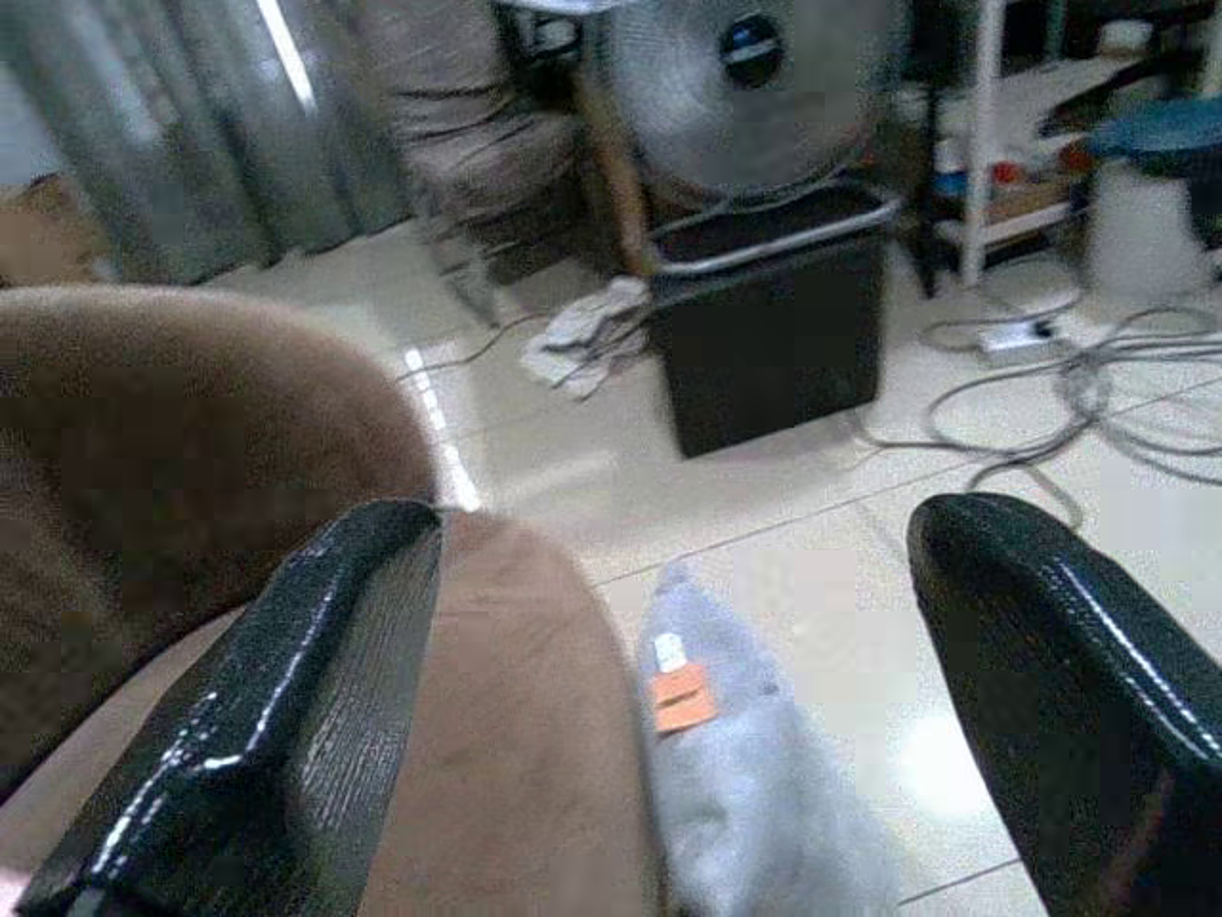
* **width (the orange tag @ (684, 705)) (inches):** 1.6
